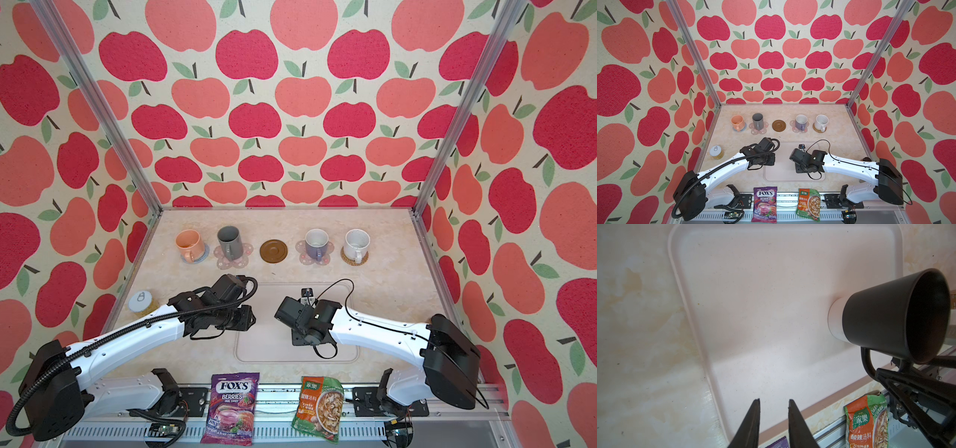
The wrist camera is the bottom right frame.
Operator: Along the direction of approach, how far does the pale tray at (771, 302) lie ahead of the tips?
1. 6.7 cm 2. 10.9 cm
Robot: 2
